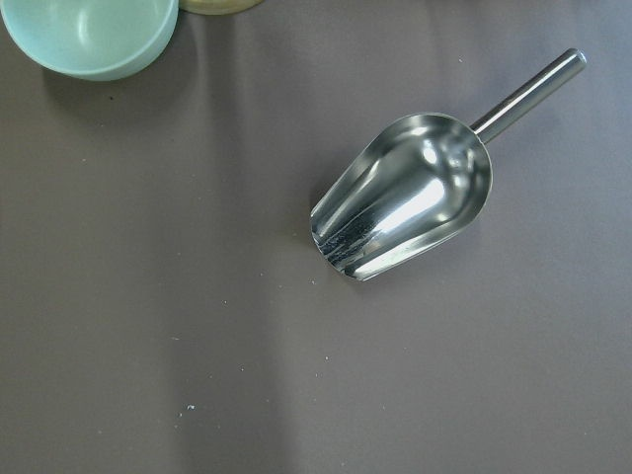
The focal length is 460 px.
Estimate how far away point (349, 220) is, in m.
0.364
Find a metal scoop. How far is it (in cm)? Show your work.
Position in the image: (405, 197)
Edge pixels: (412, 114), (489, 191)
Size in pixels = sqrt((489 - 412)^2 + (191 - 114)^2) = 109 px
True size: about 8.2 cm
Depth = focal length * true size / size in pixels = 460 * 8.2 / 109 = 34.6 cm
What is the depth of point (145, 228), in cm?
38.7
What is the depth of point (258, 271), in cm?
38.3
